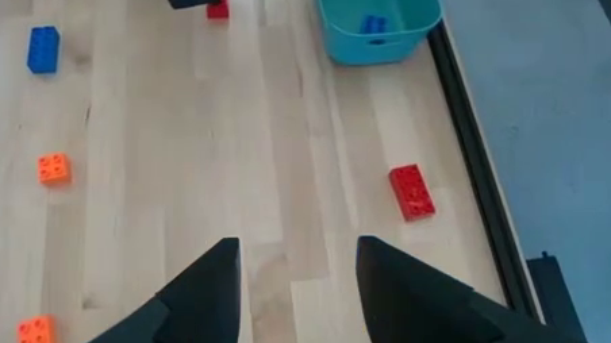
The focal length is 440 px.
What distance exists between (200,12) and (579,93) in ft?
5.017

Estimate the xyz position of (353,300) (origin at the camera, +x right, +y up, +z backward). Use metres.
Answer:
(0.053, -0.147, -0.501)

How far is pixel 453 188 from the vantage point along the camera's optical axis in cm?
57.2

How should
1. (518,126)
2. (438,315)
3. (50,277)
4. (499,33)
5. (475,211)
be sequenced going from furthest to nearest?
(499,33) → (518,126) → (475,211) → (50,277) → (438,315)

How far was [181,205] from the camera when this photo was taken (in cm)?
52.2

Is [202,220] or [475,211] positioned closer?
[202,220]

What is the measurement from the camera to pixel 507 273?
1.713ft

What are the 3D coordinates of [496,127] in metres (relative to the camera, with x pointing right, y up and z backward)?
(0.649, 0.149, -1.587)

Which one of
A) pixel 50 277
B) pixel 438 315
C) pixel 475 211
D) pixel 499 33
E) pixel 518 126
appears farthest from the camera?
pixel 499 33

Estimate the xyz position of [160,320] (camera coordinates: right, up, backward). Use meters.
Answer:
(-0.022, -0.022, -0.062)

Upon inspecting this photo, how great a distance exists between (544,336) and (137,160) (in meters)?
0.537

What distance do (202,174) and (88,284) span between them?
0.607 feet

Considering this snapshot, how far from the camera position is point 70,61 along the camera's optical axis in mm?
589

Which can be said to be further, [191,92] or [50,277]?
[191,92]

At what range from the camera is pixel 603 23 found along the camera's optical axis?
1.828m

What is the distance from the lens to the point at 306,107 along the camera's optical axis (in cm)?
59.7

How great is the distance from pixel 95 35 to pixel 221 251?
0.628 m

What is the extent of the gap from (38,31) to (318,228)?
47.0 cm

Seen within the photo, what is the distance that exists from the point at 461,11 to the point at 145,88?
1.540 metres

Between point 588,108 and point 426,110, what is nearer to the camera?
point 426,110

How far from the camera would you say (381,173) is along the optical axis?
56.9 centimetres

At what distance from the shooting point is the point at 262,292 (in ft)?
1.615

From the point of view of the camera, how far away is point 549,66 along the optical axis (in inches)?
67.60
